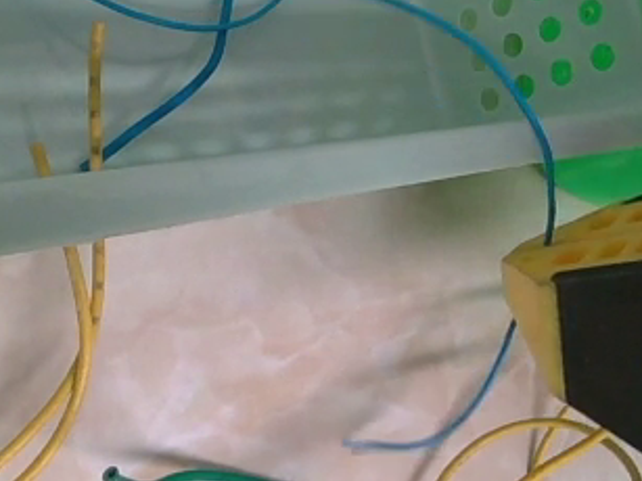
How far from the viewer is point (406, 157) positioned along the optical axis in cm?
17.9

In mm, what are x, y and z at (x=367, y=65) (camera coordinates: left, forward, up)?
(-16, 284, 61)

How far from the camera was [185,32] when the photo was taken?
0.801ft

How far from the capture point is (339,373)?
0.854 ft

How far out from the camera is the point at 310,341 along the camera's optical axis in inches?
10.08

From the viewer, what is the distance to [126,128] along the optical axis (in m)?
0.229

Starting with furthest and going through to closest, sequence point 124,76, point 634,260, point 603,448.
point 603,448
point 124,76
point 634,260

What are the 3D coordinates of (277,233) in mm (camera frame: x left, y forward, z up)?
(14, 255, 2)

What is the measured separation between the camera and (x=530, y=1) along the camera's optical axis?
0.271m

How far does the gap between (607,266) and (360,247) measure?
0.324 ft

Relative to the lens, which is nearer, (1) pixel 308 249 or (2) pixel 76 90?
(2) pixel 76 90

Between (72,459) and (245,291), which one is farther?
(245,291)

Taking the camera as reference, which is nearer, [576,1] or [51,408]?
[51,408]

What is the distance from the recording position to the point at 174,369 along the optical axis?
229mm

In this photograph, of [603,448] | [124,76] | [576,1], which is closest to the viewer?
[124,76]

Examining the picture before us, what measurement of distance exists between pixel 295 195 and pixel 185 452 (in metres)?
0.099

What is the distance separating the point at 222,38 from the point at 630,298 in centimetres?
14.0

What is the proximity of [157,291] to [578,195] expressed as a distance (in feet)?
0.581

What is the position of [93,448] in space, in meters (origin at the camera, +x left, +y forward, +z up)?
(0.058, 0.213, -0.053)

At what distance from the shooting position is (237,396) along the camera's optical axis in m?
0.239

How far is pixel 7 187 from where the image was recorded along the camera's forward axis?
0.129 meters

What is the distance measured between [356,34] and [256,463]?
145 mm

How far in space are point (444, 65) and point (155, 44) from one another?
0.114 meters
